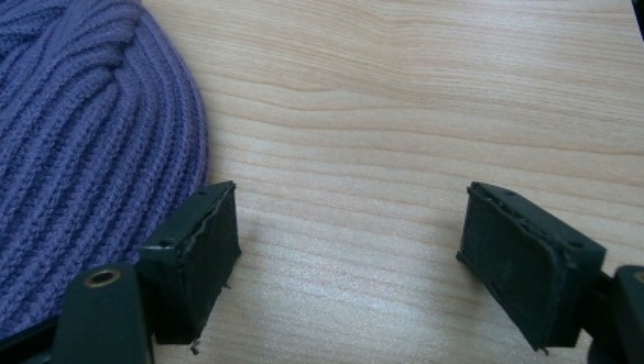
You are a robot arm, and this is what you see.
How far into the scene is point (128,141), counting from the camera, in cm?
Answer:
10.8 centimetres
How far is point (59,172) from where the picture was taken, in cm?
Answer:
10.1 centimetres
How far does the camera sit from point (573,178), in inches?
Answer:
4.5 inches
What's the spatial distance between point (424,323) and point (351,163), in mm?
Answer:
56 millimetres
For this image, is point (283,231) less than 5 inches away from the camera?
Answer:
yes
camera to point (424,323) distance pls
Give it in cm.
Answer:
9.4 centimetres
